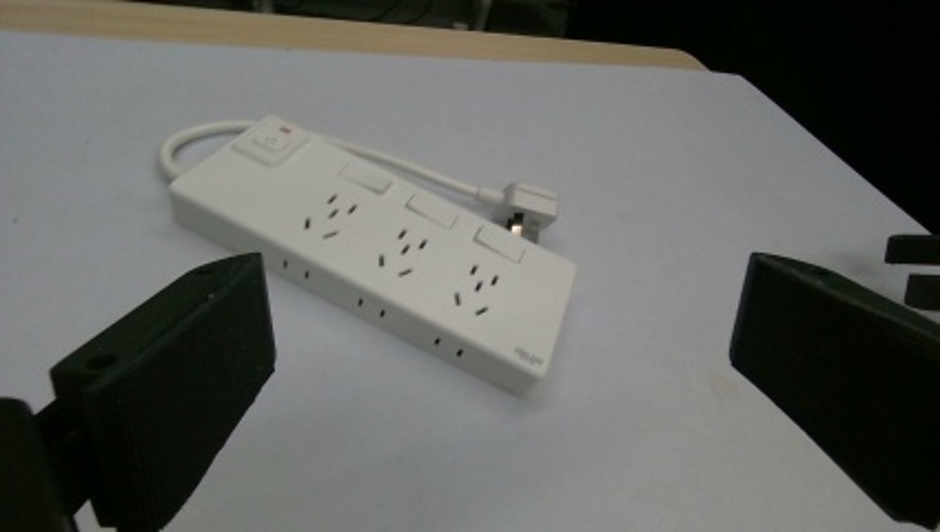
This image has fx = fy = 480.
Sanity check: how long is the power strip at pixel column 377, row 251 really?
Answer:
Around 21.1cm, longest side.
How far does the camera sit from the power strip at pixel column 377, row 251?
Answer:
Looks like 25.2cm.
